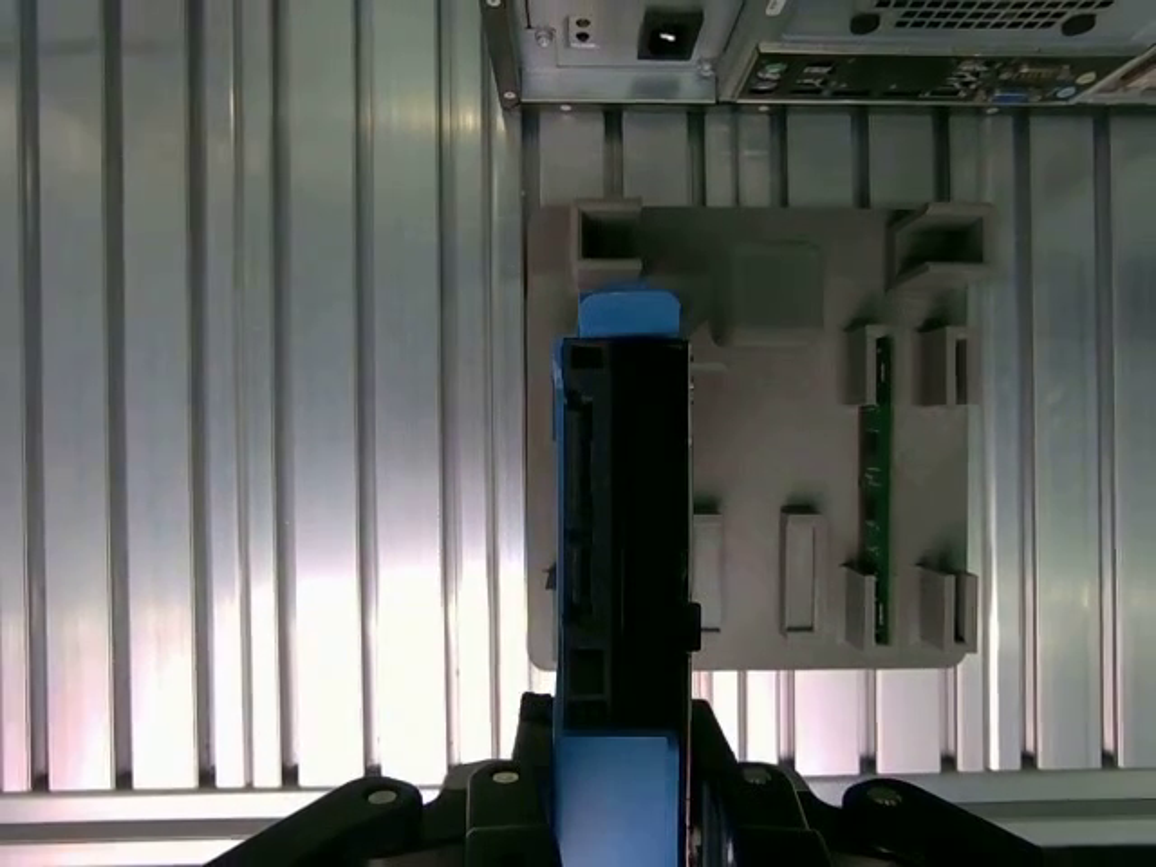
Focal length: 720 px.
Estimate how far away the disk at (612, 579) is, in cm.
12.7
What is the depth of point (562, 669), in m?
0.123
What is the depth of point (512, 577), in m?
0.342
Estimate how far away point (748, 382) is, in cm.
33.4
